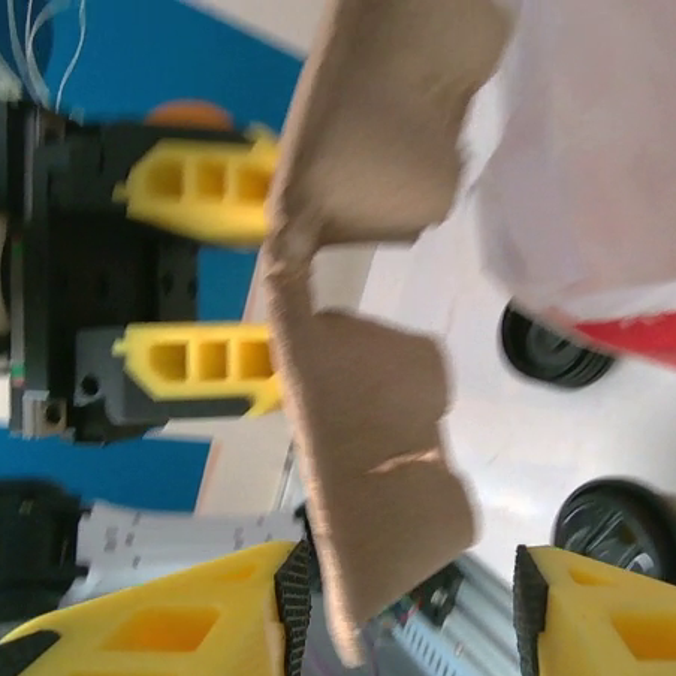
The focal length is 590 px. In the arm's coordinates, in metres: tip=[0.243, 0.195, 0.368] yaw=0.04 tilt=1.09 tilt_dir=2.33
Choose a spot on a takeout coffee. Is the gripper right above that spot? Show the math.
Takeout coffee: at (646, 531)
Spot straight below the gripper: right of the picture
Offset right in the picture: about -0.098 m
Offset up in the picture: about 0.002 m
Picture right, in the arm's axes = (cos(yaw), sin(yaw)) = (cos(0.04), sin(0.04)) = (0.999, 0.040)
Picture up, in the arm's axes = (-sin(yaw), cos(yaw)) = (-0.040, 0.999)
Move = offset right * picture right + offset up * picture up = -0.098 * (0.999, 0.040) + 0.002 * (-0.040, 0.999) = (-0.098, -0.002) m
New position = tip + move = (0.243, 0.195) + (-0.098, -0.002) = (0.145, 0.193) m
Length of the move = sqrt((-0.098)^2 + (-0.002)^2) = 0.098 m
Lined up (within 0.02 m)? 0.098 >= 0.02, so no
